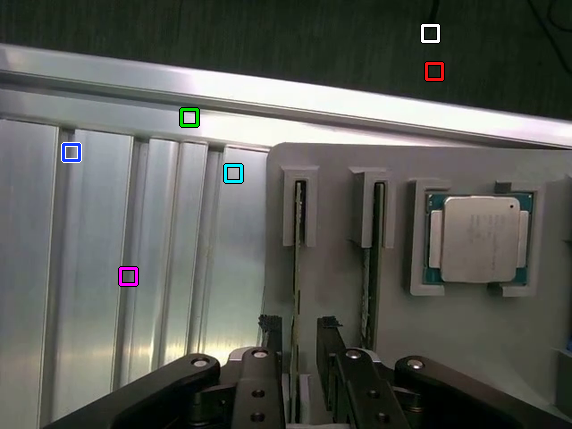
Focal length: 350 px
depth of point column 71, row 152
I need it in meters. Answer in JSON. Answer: {"estimate_m": 0.19}
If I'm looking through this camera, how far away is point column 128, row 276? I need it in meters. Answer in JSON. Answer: {"estimate_m": 0.19}
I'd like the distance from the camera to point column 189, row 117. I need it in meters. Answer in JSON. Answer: {"estimate_m": 0.19}
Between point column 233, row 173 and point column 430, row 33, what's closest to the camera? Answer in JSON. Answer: {"estimate": "point column 233, row 173"}
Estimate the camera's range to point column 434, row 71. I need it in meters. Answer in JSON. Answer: {"estimate_m": 1.02}
